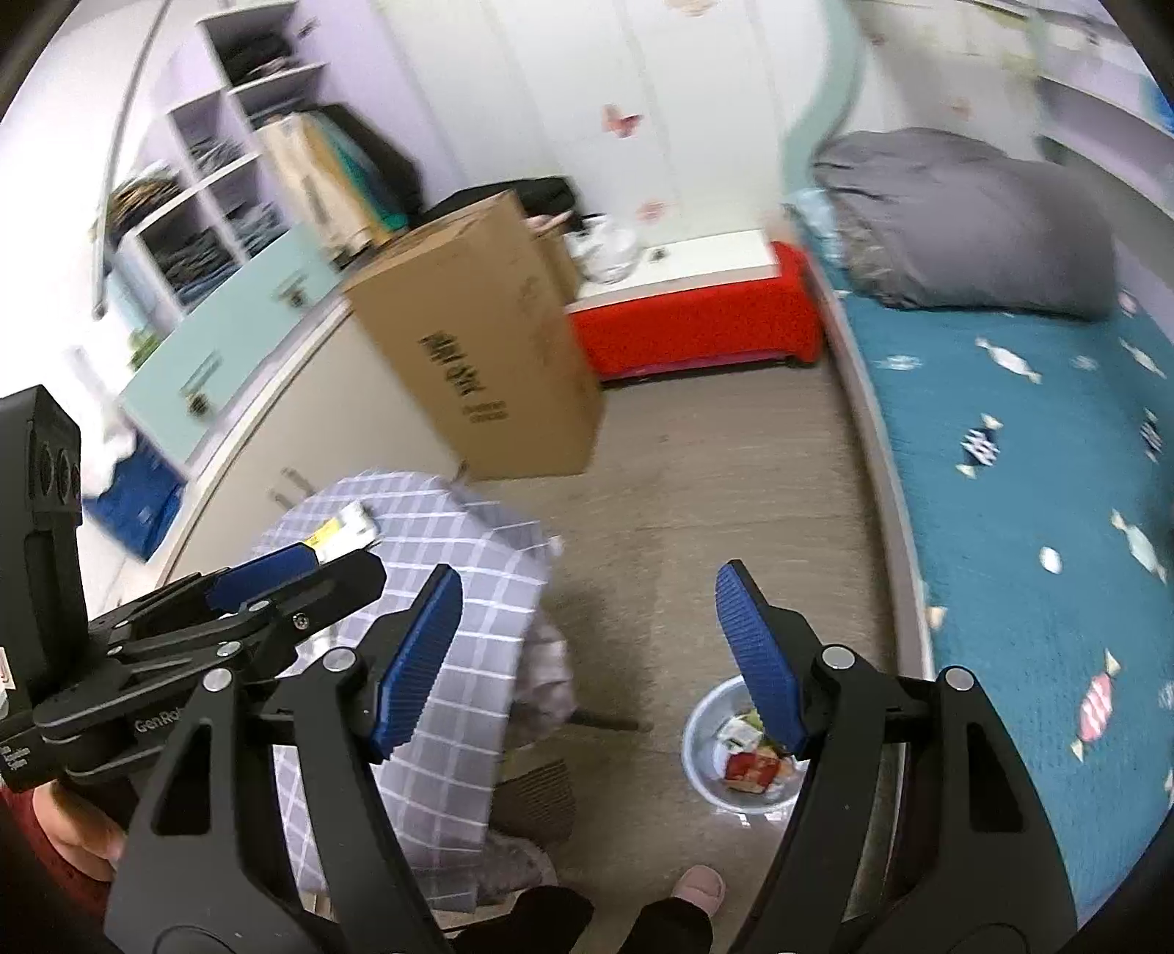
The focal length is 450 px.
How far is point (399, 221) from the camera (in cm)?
116.6
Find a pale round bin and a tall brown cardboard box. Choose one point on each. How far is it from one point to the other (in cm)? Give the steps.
Pale round bin: at (711, 707), depth ≈ 65.2 cm
Tall brown cardboard box: at (462, 306), depth ≈ 104.0 cm
Difference across the image ≈ 93.7 cm
Depth difference = 104.0 - 65.2 = 38.8 cm
Total distance = sqrt(difference across the image^2 + depth difference^2) = sqrt(93.7^2 + 38.8^2) = 101.4 cm
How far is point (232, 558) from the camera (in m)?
0.74
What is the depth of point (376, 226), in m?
1.13
